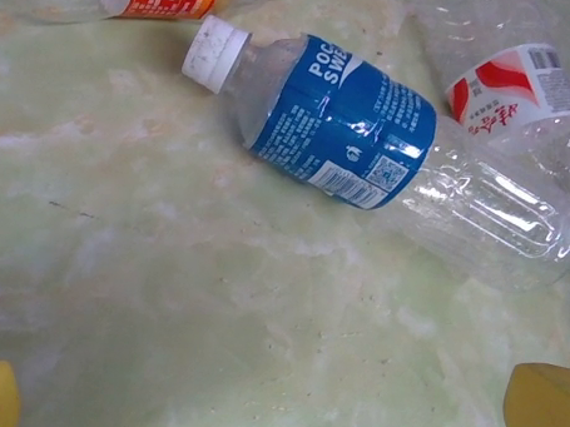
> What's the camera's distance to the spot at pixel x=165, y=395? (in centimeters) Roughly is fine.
19 cm
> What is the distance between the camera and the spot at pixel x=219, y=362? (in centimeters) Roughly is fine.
20 cm
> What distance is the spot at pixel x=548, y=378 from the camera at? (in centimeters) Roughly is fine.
8 cm
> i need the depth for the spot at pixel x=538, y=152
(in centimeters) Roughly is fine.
29 cm
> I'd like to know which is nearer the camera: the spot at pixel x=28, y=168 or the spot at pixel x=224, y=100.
The spot at pixel x=28, y=168
